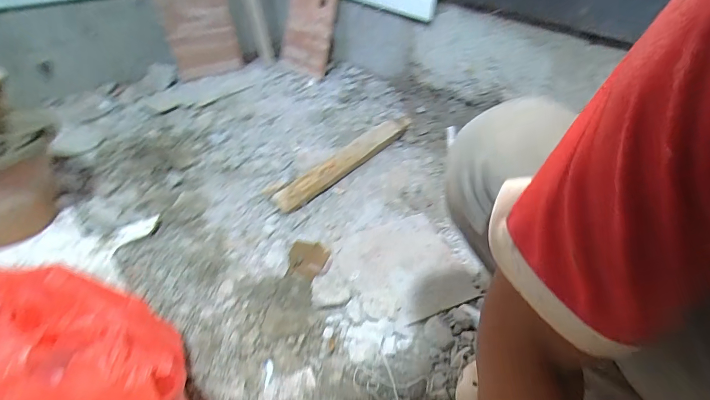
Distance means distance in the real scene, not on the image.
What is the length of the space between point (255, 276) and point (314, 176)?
31.2 centimetres

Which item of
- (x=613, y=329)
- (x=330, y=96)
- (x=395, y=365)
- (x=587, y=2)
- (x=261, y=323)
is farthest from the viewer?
(x=330, y=96)

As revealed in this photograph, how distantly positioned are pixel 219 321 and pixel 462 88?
3.258 feet

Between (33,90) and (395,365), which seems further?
(33,90)

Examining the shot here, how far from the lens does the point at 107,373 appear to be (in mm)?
360

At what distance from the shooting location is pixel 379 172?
99.1 cm

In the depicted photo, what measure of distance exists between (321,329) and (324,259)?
172 mm

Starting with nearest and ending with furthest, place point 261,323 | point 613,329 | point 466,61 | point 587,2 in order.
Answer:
point 613,329 < point 261,323 < point 587,2 < point 466,61

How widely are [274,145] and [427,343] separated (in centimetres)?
73.2

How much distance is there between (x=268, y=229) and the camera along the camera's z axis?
0.851 m

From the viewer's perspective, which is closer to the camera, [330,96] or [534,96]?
[534,96]

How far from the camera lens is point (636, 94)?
0.502 feet

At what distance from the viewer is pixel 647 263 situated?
16.7 cm

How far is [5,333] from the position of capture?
41.9 cm

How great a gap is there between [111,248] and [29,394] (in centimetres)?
40.1

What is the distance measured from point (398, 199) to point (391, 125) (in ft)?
0.821

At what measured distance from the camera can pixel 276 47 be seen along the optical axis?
1533 millimetres

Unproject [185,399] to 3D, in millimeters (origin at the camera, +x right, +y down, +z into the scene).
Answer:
(-238, 280, 509)

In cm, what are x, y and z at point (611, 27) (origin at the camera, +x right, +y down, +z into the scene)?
(61.2, -41.1, 86.3)

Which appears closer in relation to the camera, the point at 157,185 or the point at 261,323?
the point at 261,323

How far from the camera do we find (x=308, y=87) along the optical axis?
138.7cm

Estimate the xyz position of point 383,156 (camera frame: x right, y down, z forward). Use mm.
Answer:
(79, -121, 1018)

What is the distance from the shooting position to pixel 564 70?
936 mm
